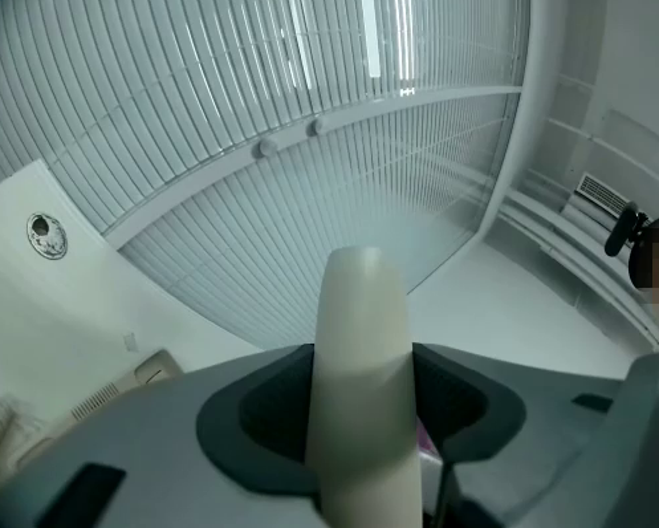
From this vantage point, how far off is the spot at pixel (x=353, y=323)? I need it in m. 0.092
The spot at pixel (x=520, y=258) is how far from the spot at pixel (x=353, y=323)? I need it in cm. 215.8
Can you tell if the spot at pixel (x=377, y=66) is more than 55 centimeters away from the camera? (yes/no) no
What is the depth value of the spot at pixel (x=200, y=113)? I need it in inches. 9.7
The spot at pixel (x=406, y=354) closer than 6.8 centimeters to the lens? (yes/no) no
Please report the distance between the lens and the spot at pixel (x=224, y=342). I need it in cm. 50.6
